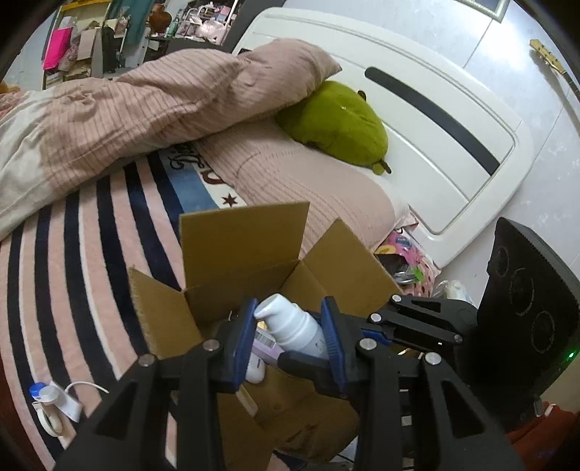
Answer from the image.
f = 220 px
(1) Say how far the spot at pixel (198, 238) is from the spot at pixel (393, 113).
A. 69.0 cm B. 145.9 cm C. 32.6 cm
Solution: A
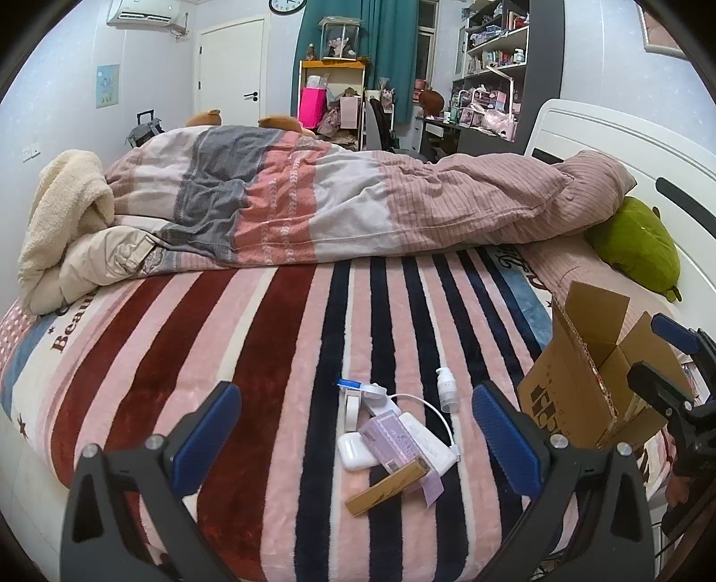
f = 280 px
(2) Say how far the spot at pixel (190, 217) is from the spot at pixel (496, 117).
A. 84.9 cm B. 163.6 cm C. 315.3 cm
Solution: B
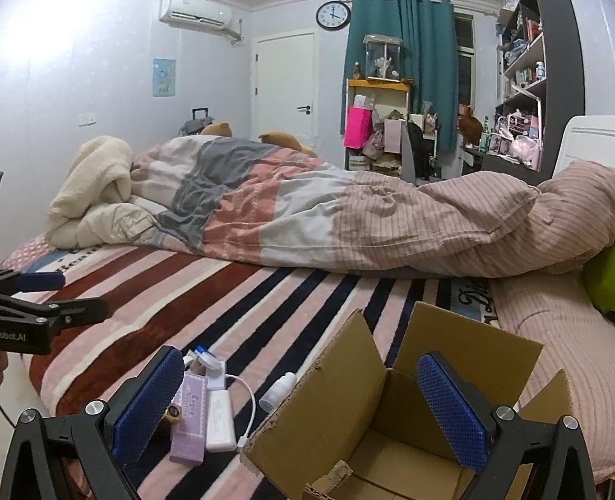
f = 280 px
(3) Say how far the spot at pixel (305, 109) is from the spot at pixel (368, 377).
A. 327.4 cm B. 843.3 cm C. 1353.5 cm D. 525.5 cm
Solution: A
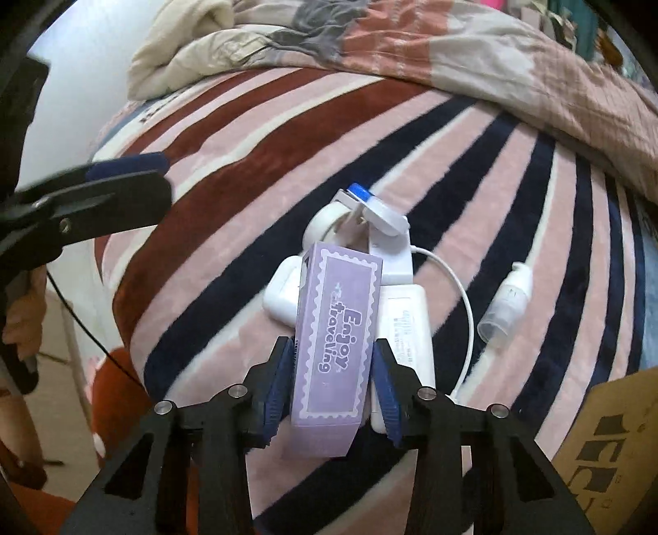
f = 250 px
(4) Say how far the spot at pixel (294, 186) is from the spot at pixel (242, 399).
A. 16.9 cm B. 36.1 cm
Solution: A
